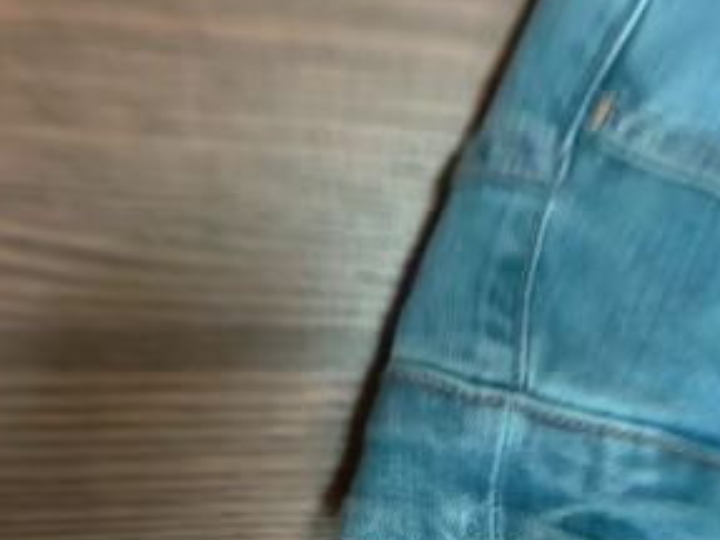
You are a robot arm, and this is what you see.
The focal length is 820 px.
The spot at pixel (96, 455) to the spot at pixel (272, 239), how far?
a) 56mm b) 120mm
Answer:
a
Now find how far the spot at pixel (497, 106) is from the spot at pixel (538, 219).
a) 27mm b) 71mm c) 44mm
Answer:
a
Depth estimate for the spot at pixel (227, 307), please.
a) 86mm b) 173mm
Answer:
b
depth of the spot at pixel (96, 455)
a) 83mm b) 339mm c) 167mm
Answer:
c
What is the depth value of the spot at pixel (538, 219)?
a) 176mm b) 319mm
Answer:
a
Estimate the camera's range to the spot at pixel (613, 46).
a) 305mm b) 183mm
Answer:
b
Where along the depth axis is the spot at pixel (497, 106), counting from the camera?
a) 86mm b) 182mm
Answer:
b
